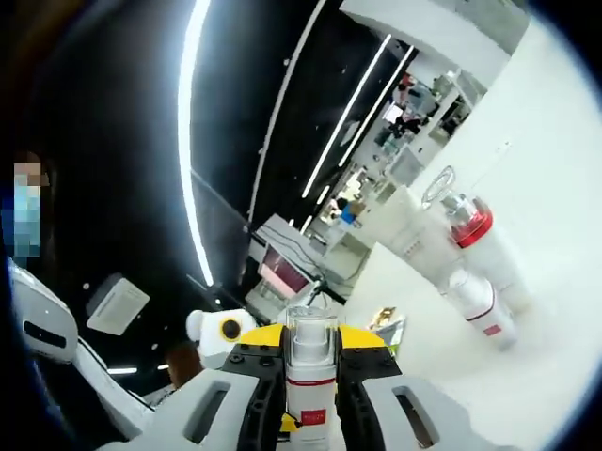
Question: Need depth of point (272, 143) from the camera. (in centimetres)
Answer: It's about 316 cm away.

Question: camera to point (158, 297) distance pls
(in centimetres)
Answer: About 262 cm.

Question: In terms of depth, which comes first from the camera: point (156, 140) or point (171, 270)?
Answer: Point (156, 140), I think.

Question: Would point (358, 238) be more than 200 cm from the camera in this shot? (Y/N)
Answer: Y.

